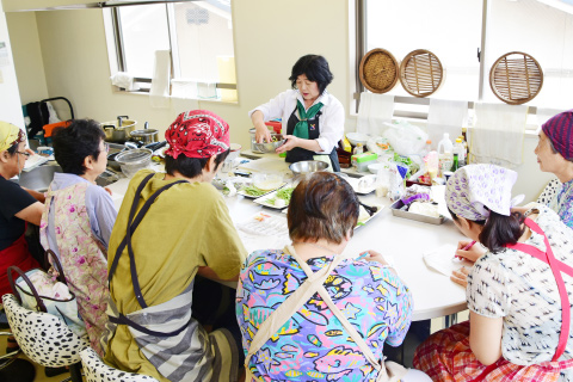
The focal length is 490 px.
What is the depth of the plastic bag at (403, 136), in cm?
376.1
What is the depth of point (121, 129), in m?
3.771
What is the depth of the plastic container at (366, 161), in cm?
352.1
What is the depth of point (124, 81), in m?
6.035
